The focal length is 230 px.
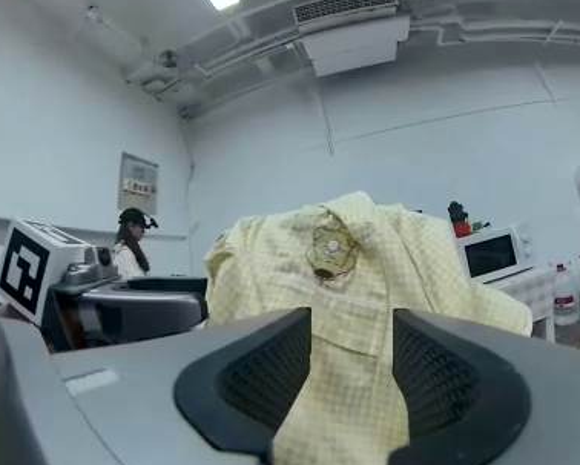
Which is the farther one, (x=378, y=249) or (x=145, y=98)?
(x=145, y=98)

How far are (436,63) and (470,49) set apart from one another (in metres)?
0.520

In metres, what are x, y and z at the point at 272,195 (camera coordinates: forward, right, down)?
(2.431, -0.189, -0.377)

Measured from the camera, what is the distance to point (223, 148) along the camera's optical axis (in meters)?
2.712

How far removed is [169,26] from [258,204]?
79.03 inches

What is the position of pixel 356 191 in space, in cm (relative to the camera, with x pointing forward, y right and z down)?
(210.1, 62.2, -38.8)

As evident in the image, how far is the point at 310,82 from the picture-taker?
2.272m

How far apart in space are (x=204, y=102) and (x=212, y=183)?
106.4 centimetres

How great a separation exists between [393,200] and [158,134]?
267.0 centimetres

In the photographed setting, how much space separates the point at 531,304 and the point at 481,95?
218.9 centimetres

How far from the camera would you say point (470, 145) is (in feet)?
5.500

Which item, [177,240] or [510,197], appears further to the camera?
[177,240]

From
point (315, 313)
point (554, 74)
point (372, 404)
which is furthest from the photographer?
point (554, 74)

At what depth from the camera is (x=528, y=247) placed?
76.8 cm

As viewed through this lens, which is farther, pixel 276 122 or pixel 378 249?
pixel 276 122

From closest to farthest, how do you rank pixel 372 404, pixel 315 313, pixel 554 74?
1. pixel 372 404
2. pixel 315 313
3. pixel 554 74

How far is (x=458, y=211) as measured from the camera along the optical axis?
1.053 meters

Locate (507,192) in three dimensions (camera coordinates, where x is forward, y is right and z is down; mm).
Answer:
(1542, 2001, -318)

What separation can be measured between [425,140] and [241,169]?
199.0 cm

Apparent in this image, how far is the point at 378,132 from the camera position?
2.029m

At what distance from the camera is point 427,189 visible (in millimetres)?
1848

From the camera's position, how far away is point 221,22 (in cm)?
155.3

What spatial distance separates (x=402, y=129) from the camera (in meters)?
1.936
